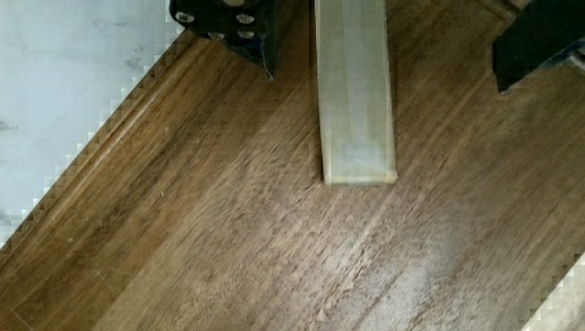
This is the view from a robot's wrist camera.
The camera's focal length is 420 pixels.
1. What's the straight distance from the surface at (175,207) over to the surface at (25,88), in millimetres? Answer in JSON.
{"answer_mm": 122}
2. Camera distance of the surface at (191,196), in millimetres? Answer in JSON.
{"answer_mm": 223}
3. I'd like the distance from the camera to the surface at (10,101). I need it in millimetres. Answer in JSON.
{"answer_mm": 252}
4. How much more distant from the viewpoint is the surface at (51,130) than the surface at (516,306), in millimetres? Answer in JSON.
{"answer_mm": 43}
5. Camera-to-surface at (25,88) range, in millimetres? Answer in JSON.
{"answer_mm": 252}
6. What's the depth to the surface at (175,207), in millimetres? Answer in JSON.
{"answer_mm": 223}
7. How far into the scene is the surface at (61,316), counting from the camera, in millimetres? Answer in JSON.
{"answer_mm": 221}
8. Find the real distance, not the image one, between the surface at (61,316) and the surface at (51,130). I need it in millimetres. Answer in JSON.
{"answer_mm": 104}
